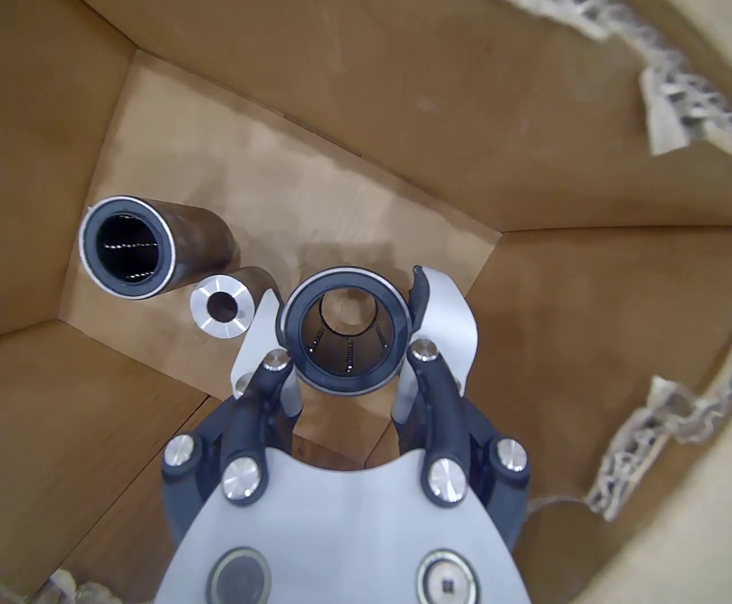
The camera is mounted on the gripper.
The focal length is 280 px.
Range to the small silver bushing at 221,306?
6.3 inches

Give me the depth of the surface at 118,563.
4.1 inches

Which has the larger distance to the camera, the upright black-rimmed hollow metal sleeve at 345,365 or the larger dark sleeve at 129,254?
the larger dark sleeve

